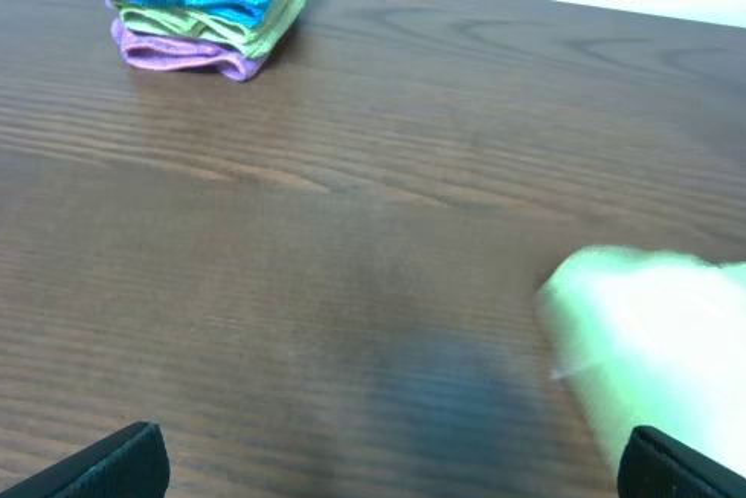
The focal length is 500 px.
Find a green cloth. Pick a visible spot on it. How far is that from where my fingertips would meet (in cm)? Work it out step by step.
Where the fingertips would meet: at (385, 451), depth ≈ 9.5 cm
Green cloth: at (170, 22), depth ≈ 34.1 cm
Forward = object depth - fingertip depth = 34.1 - 9.5 = 24.6 cm
Right of the fingertips ≈ -15.2 cm
Down from the fingertips ≈ -21.0 cm
Straight-line distance = sqrt(forward^2 + right^2 + down^2) = sqrt(24.6^2 + (-15.2)^2 + (-21.0)^2) = 35.7 cm
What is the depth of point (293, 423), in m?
0.214
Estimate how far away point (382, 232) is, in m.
0.290
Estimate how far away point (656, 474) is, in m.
0.083
